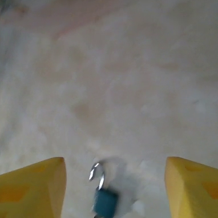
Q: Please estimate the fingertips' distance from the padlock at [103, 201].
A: Around 16.2 centimeters.
